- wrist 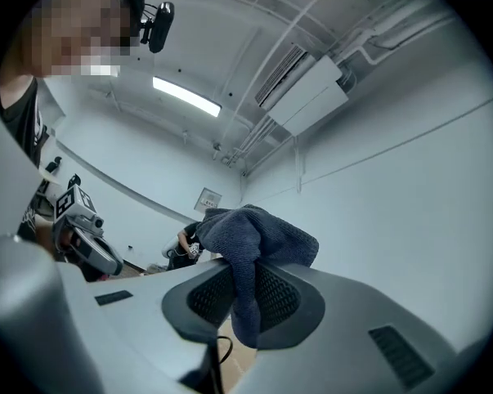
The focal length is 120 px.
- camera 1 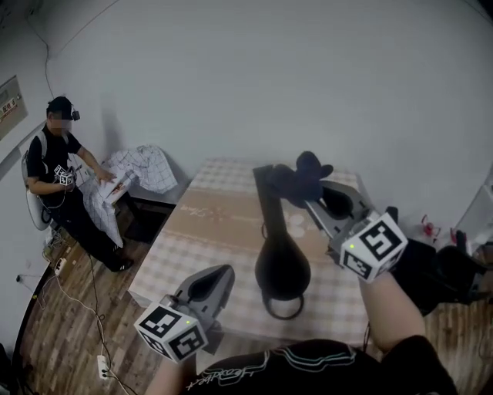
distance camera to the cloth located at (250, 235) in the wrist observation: 0.1 meters
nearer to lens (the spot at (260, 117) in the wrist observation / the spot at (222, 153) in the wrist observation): the spot at (260, 117) in the wrist observation
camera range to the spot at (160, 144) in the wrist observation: 2.4 meters
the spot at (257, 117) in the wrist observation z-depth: 2.0 meters
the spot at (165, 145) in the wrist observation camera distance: 2.4 meters
